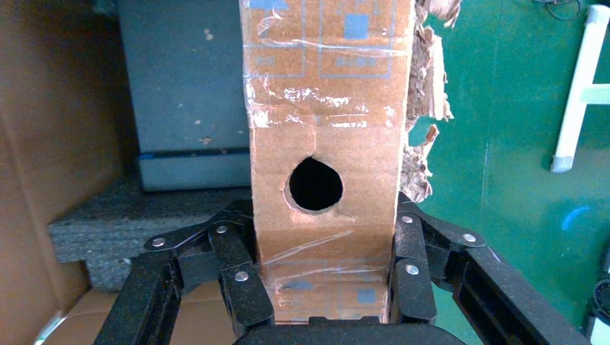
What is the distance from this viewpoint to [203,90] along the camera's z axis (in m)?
0.372

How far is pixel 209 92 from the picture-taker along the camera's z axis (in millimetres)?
373

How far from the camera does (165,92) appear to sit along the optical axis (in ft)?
1.210

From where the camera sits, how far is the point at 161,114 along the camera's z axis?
0.375 metres

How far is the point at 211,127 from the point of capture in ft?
1.262

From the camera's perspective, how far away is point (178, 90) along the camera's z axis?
0.369 meters
